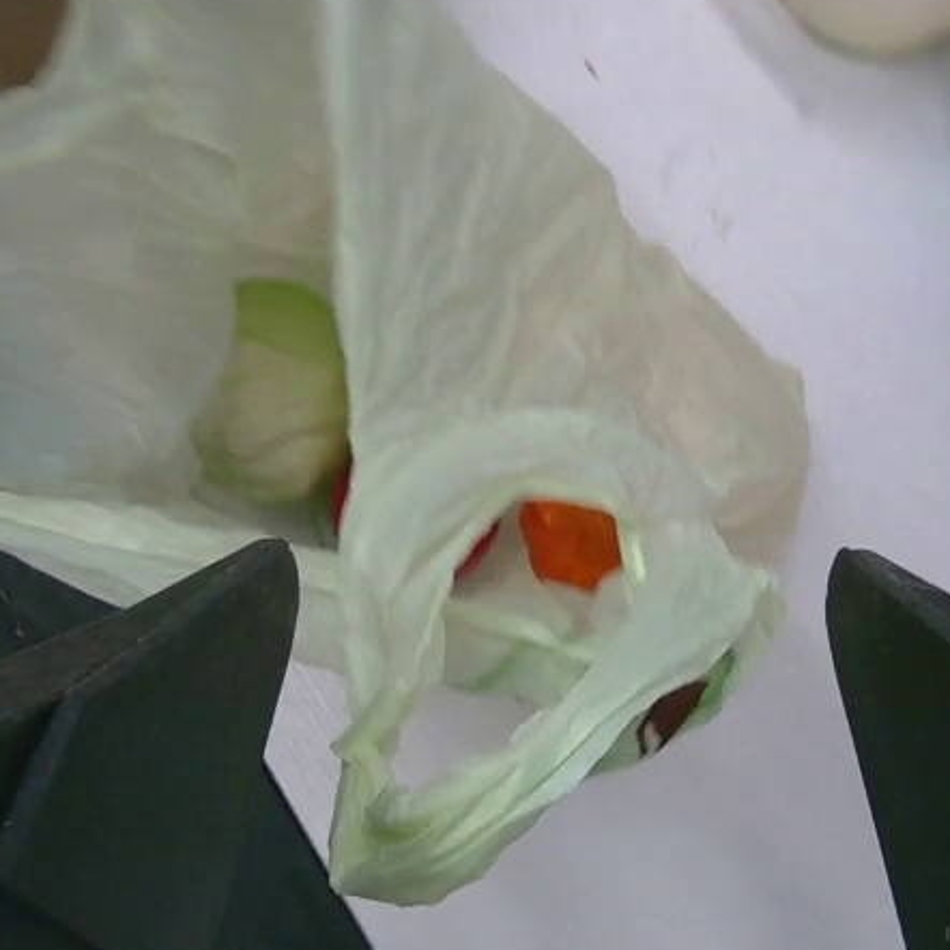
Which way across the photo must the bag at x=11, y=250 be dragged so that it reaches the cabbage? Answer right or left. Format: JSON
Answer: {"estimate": "right"}
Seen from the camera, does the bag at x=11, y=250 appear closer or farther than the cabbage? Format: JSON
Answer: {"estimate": "closer"}
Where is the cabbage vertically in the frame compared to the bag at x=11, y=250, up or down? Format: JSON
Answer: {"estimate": "down"}
